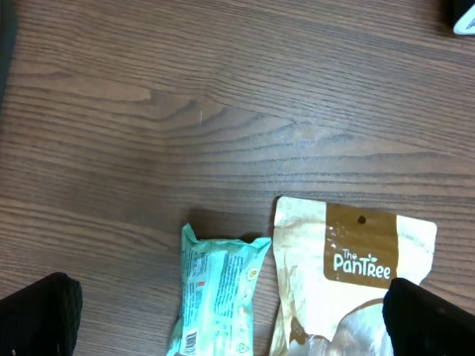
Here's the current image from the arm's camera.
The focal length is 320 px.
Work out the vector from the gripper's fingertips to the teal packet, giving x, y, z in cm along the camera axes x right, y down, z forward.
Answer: -0.6, 3.6, 17.1
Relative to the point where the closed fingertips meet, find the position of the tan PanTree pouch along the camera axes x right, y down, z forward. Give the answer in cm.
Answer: 10.0, 2.5, 17.8
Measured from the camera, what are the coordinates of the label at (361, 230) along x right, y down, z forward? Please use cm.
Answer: 11.6, 4.6, 28.2
